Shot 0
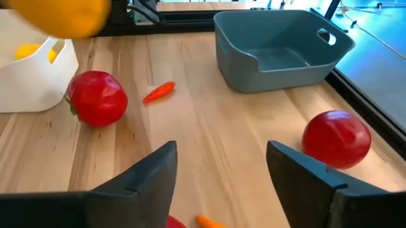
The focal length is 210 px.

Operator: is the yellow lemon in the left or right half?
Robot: Left.
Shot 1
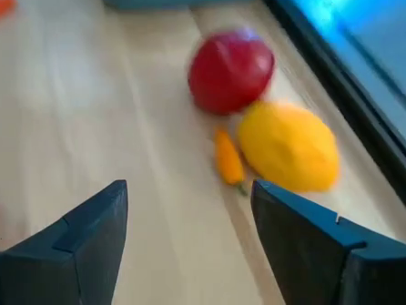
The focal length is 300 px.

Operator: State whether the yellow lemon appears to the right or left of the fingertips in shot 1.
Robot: Right.
